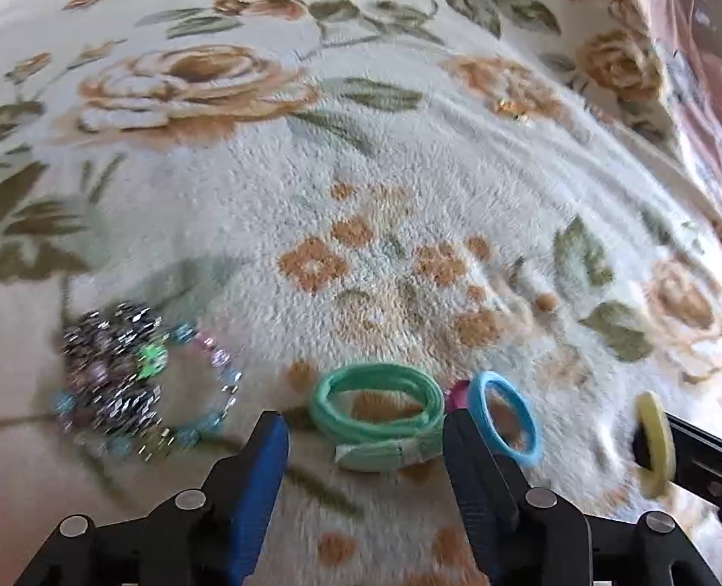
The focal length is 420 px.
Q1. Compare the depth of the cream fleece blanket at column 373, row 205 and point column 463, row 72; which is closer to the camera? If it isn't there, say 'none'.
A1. cream fleece blanket at column 373, row 205

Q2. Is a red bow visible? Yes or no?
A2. no

